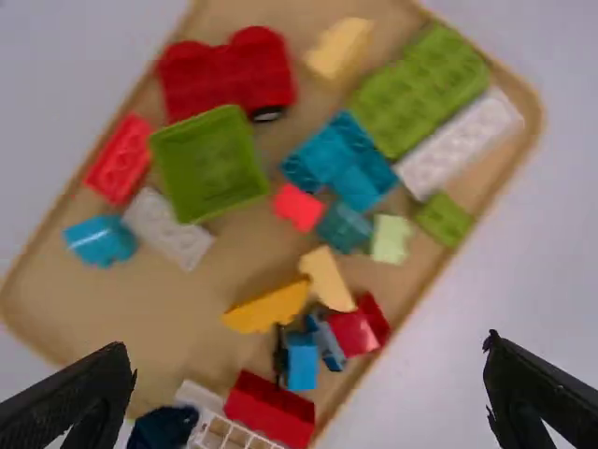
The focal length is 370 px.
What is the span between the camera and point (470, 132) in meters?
0.259

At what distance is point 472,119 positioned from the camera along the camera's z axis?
0.259 meters

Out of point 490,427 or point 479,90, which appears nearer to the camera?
point 479,90

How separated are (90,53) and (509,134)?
326 mm

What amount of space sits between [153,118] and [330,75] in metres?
0.138

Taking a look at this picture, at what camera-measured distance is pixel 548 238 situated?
10.94 inches

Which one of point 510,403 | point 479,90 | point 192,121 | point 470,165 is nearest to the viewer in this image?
point 510,403

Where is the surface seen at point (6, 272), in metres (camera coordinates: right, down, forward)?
(-0.232, 0.034, 0.278)

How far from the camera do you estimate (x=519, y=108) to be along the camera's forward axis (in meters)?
0.270

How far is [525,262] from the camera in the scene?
0.915 ft

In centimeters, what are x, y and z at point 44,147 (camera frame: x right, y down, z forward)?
(-20.7, -6.4, 28.4)

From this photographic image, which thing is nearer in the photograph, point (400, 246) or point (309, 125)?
point (400, 246)

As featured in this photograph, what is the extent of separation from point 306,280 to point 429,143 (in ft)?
0.427

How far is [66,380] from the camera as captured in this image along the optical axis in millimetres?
72

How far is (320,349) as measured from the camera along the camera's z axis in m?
0.268

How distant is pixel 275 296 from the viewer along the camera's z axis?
248 millimetres

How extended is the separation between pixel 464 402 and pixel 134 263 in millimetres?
280
